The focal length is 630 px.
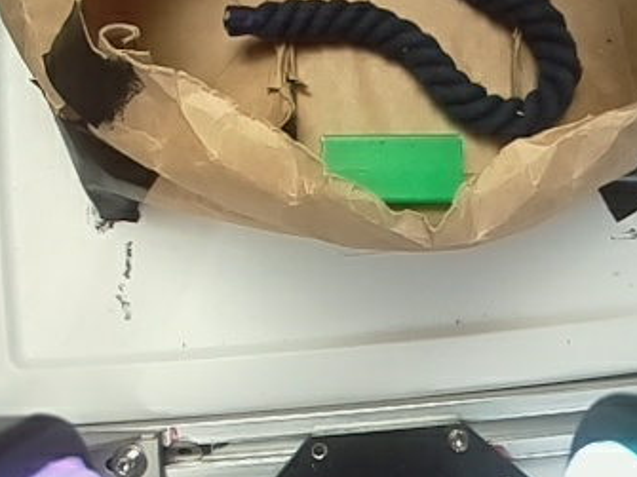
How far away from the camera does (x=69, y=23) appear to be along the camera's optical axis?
0.18 metres

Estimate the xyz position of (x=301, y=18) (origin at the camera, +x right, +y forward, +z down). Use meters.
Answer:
(-0.008, 0.277, -0.098)

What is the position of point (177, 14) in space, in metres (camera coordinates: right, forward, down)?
(-0.068, 0.301, -0.109)

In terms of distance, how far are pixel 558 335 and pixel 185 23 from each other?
228mm

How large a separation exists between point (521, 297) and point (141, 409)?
7.17 inches

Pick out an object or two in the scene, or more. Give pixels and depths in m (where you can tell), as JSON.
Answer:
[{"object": "paper nest", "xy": [213, 141], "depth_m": 0.181}, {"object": "blue rope", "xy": [430, 52]}]

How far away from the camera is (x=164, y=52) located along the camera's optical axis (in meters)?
0.30

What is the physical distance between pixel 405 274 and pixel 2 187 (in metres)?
0.20

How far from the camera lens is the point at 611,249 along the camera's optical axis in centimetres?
28.7

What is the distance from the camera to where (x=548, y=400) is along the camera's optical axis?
28.2cm

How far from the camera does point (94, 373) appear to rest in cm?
29.0

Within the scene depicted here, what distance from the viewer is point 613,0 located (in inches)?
11.71

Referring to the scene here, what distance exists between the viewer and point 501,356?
0.28 metres

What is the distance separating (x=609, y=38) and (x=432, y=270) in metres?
0.14

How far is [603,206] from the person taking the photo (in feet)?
0.95
